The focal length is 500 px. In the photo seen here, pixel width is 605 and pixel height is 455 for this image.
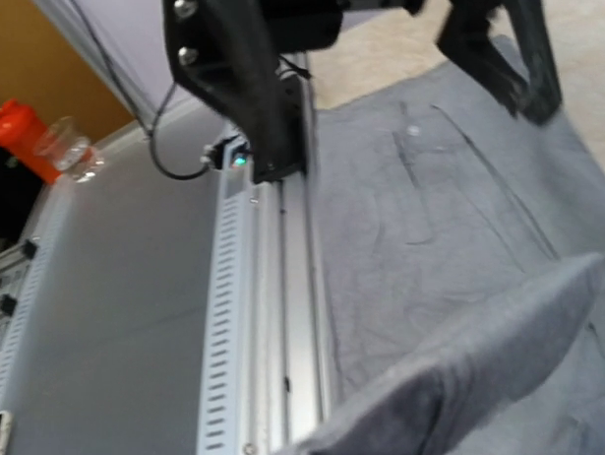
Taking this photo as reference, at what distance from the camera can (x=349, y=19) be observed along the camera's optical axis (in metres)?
0.729

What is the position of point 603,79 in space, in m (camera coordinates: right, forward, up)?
(0.283, 0.419, 0.139)

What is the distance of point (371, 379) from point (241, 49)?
27.2 centimetres

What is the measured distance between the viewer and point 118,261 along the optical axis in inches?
24.42

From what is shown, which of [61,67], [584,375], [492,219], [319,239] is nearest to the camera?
[584,375]

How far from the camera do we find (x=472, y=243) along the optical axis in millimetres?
378

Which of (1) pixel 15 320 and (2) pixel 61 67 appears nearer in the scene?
(1) pixel 15 320

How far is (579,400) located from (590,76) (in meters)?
0.319

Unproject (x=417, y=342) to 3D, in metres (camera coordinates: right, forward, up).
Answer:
(0.081, 0.344, -0.081)

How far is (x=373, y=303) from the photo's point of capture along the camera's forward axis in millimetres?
387

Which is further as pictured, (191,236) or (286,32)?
(191,236)

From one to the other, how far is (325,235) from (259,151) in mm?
330

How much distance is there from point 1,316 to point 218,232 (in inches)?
15.88

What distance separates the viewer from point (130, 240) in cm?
63.7

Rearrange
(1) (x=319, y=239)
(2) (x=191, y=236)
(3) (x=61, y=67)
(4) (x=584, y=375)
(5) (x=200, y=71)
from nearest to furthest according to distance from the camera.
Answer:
(5) (x=200, y=71) < (4) (x=584, y=375) < (1) (x=319, y=239) < (2) (x=191, y=236) < (3) (x=61, y=67)

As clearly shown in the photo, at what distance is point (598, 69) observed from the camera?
42.9 cm

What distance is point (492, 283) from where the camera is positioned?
1.136 feet

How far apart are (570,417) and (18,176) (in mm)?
1867

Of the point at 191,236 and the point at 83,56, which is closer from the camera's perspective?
the point at 191,236

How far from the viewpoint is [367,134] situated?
20.63 inches

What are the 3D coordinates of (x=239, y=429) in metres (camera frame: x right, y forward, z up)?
(-0.050, 0.381, -0.160)

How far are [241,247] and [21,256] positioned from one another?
460 mm

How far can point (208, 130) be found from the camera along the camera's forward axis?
2.369 ft
